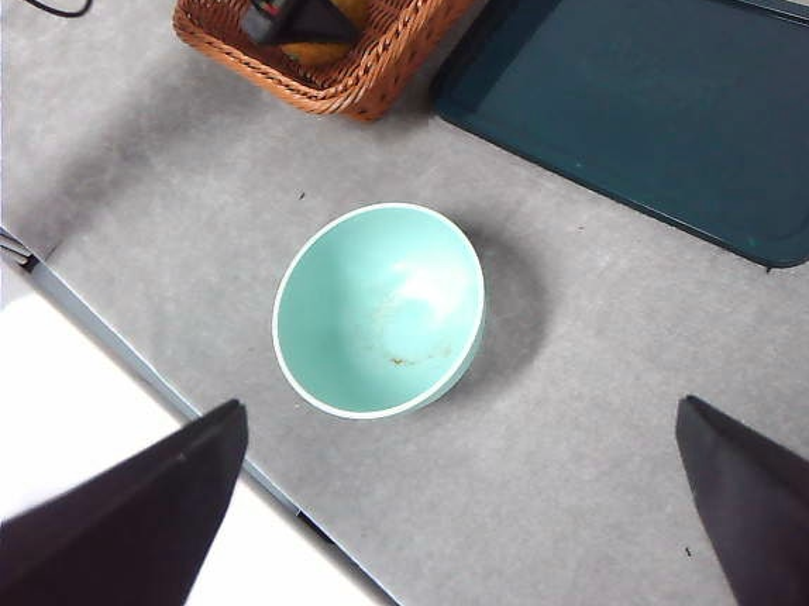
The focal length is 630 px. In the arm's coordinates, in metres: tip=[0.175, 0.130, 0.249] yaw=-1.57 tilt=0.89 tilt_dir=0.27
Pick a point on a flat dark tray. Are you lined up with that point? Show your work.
Flat dark tray: pixel (677, 90)
Going straight down, the gripper lands at: (601, 525)
Gap right in the picture ≈ 0.071 m
Gap up in the picture ≈ 0.248 m
Picture right, in the arm's axes = (cos(yaw), sin(yaw)) = (cos(-1.57), sin(-1.57)) = (0.001, -1.000)
Picture up, in the arm's axes = (-sin(yaw), cos(yaw)) = (1.000, 0.001)
Move = gap right · picture right + gap up · picture up = 0.071 · (0.001, -1.000) + 0.248 · (1.000, 0.001) = (0.248, -0.071) m
Target = tip + move = (0.175, 0.130) + (0.248, -0.071) = (0.423, 0.059) m
Distance to move = √(0.248² + (-0.071)²) = 0.258 m
Lined up (within 0.02 m)? 0.258 ≥ 0.02, so no
